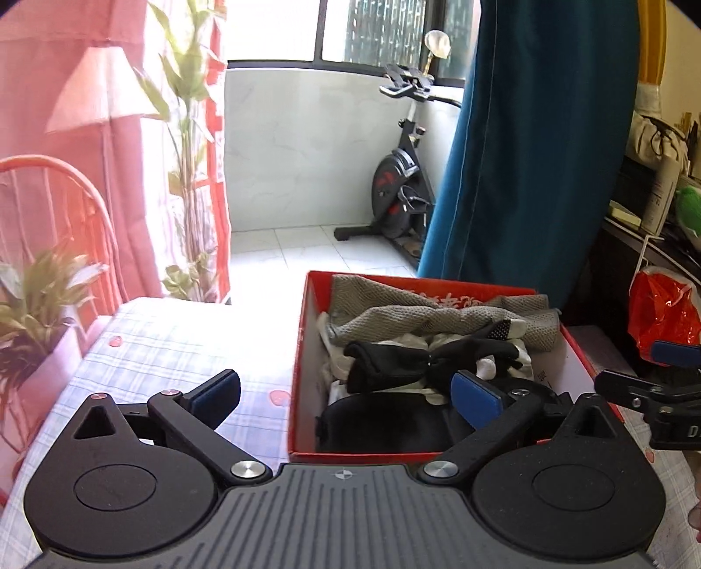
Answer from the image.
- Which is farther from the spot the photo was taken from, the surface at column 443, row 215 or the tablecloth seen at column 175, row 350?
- the surface at column 443, row 215
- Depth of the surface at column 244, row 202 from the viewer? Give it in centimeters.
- around 187.7 cm
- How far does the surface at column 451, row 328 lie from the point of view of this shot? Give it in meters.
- around 0.351 m
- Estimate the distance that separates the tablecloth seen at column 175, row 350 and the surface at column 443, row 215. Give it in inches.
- around 17.6 in
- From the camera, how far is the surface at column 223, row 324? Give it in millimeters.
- around 476 mm
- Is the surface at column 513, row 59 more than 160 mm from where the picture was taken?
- yep
